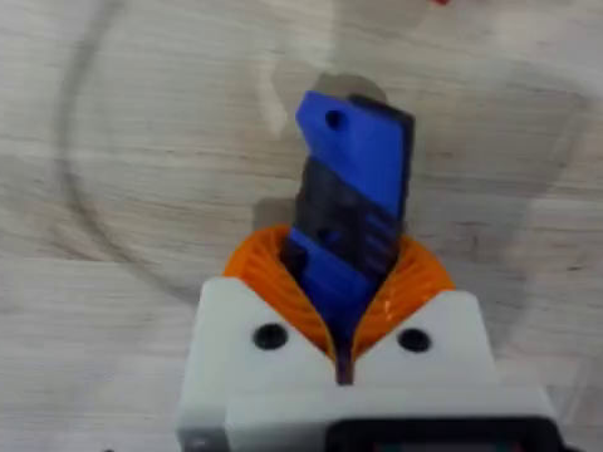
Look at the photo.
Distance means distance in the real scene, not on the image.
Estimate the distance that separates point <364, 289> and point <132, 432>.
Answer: 16.6 cm.
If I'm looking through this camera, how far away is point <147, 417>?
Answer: 25.1 cm.
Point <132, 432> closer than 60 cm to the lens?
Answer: Yes.
